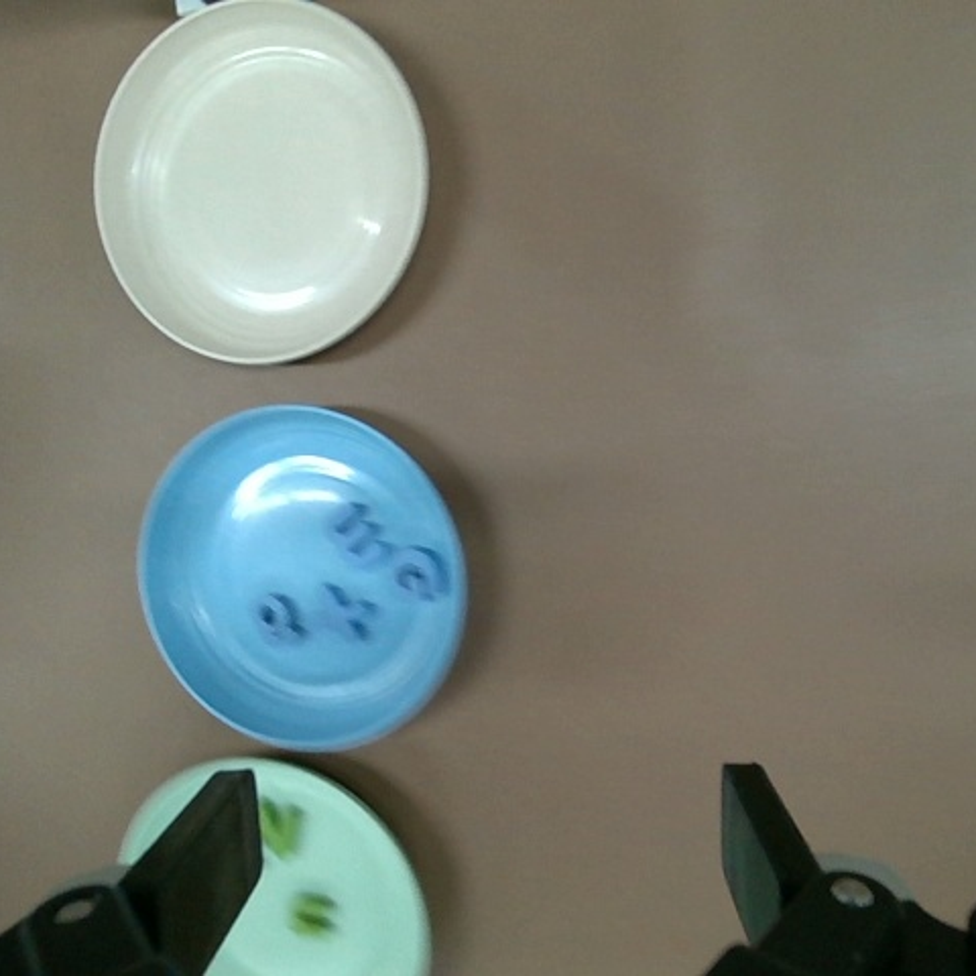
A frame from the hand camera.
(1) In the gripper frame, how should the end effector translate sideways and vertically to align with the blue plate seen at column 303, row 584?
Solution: left by 12.9 cm / down by 3.0 cm
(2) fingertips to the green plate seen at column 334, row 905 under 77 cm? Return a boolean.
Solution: true
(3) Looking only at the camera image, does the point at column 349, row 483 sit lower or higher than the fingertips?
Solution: higher
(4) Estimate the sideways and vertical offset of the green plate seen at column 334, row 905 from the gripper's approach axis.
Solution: left by 11.6 cm / down by 22.9 cm
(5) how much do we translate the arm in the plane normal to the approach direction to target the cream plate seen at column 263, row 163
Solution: left by 14.8 cm / up by 21.3 cm
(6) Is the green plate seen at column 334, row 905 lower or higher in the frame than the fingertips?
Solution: lower
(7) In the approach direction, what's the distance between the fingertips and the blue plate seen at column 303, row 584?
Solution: 30.1 cm
